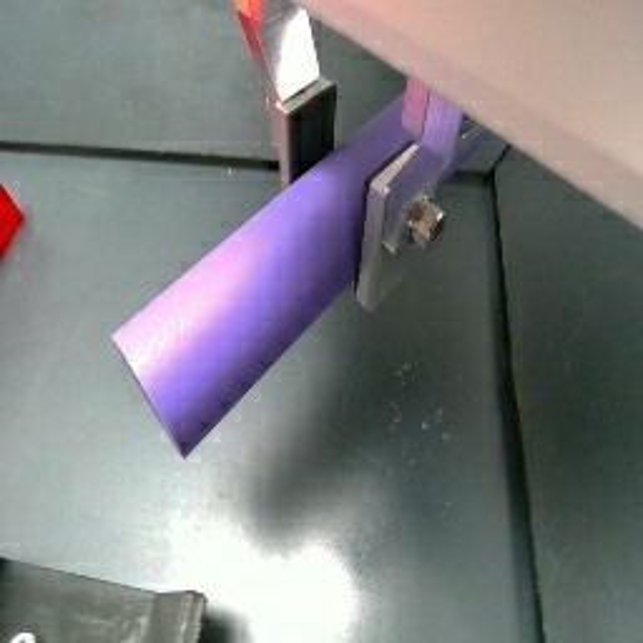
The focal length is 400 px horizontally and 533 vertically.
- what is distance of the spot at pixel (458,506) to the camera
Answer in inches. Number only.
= 6.7
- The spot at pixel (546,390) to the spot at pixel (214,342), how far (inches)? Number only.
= 5.6
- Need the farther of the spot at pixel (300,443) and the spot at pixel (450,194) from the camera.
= spot at pixel (450,194)
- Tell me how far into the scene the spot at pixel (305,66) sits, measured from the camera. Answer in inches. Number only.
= 5.5
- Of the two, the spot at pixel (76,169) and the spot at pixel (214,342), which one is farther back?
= spot at pixel (76,169)
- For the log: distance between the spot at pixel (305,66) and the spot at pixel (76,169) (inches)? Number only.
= 9.4
